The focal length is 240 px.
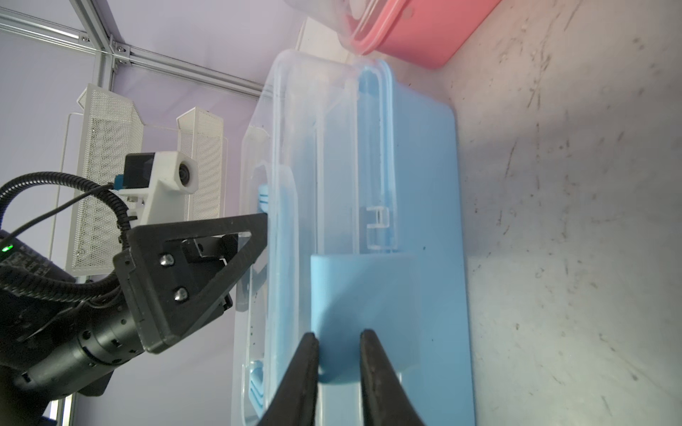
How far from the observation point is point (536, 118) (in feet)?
0.435

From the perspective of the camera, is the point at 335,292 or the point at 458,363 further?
the point at 458,363

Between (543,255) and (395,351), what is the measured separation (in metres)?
0.094

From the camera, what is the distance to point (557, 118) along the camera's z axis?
0.124 metres

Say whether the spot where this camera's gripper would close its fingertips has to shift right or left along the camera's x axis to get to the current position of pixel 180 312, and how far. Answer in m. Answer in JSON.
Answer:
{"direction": "left", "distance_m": 0.095}

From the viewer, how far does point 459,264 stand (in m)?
0.162

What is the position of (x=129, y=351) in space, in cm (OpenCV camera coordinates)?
(-16.1, 10.2, 18.5)

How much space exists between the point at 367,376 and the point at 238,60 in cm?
75.0

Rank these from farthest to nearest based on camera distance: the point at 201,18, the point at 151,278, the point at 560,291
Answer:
1. the point at 201,18
2. the point at 151,278
3. the point at 560,291

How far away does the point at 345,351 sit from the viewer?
0.090 m

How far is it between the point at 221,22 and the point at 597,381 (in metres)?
0.731

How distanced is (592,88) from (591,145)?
26 millimetres

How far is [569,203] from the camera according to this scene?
119mm

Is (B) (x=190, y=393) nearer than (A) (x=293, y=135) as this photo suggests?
No

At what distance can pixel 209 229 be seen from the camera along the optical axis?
0.165 m

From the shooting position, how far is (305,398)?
0.224 feet

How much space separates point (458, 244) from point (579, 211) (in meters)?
0.063

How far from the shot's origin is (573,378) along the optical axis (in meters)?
0.114

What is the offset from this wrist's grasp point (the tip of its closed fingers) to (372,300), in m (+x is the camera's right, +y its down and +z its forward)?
(0.014, -0.015, 0.005)

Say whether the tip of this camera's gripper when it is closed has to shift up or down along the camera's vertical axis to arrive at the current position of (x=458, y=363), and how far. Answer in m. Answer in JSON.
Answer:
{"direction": "down", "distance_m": 0.040}

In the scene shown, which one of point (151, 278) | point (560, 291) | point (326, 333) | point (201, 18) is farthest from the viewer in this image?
point (201, 18)

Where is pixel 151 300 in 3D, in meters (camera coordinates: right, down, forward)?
(-0.109, 0.050, 0.141)

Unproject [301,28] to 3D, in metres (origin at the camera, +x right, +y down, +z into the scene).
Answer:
(-0.080, -0.381, 0.539)

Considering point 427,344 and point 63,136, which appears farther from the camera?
point 63,136

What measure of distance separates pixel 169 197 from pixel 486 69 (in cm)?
27.0

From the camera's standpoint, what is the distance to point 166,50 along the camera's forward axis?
1.981 feet

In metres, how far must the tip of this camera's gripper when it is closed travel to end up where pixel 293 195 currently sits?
0.067
